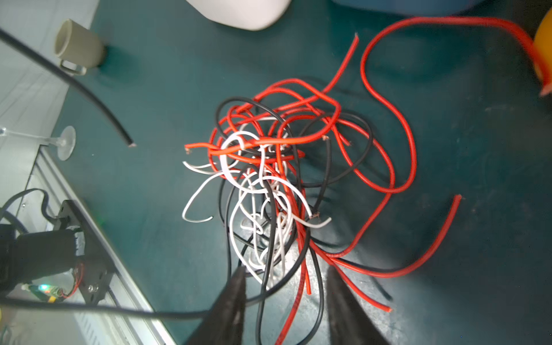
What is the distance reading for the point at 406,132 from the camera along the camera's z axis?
150mm

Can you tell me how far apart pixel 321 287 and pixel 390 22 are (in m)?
0.217

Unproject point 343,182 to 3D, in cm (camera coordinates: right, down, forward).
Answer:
(5.0, 1.3, 16.4)

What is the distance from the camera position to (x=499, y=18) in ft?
0.439

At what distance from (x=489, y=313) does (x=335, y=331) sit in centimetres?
11.8

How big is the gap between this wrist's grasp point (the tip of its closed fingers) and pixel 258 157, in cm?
7.8

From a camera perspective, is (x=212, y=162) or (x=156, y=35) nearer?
(x=212, y=162)

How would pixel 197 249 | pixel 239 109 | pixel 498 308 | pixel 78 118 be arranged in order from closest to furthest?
pixel 498 308
pixel 239 109
pixel 197 249
pixel 78 118

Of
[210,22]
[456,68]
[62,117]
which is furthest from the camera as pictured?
[62,117]

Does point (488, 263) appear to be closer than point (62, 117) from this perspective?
Yes

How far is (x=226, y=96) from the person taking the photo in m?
0.233

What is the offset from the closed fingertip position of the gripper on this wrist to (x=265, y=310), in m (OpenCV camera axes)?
(-0.017, 0.077, 0.087)

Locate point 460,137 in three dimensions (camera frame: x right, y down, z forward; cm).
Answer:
(12.3, -1.9, 13.6)

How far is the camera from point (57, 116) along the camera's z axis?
44.4cm

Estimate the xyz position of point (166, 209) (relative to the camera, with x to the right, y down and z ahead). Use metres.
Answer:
(-0.157, 0.054, 0.255)

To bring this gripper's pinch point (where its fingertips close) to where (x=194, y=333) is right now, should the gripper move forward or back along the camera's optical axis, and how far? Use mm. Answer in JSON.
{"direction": "back", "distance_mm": 37}

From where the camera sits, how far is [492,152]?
0.128 metres

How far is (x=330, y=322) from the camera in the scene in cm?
8.1

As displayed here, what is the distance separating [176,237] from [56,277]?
0.215 m

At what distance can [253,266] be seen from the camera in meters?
0.187

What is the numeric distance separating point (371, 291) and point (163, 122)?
312 millimetres

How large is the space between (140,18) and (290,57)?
0.326m

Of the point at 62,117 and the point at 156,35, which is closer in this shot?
the point at 156,35

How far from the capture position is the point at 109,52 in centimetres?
37.4

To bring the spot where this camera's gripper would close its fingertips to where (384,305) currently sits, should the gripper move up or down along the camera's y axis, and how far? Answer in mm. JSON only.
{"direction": "down", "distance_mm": 46}

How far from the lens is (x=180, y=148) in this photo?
0.843 feet

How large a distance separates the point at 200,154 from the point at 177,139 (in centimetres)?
5.1
